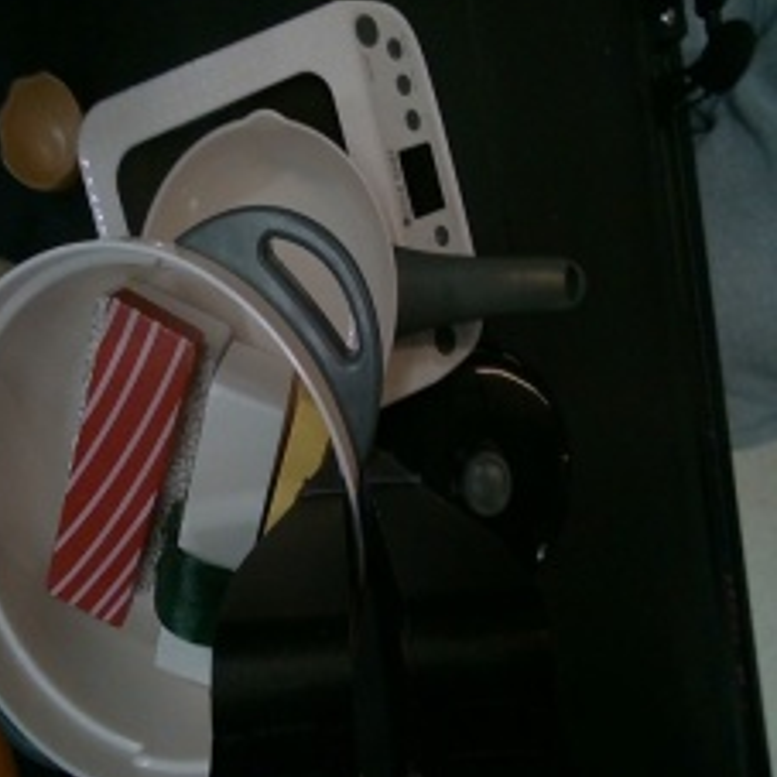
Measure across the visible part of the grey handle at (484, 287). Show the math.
Physical size ≈ 8.9 cm
Endpoints: (398, 287), (583, 287)
Size in pixels = 583 - 398 = 185 px
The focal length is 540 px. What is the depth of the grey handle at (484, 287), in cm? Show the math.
Depth = focal length × physical size / size in pixels = 540 × 8.9 / 185 = 26.0 cm
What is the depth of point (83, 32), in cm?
28.8
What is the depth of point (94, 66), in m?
0.289
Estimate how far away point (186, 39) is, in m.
0.292
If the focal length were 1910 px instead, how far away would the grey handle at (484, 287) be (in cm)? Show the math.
Depth = focal length × physical size / size in pixels = 1910 × 8.9 / 185 = 91.9 cm
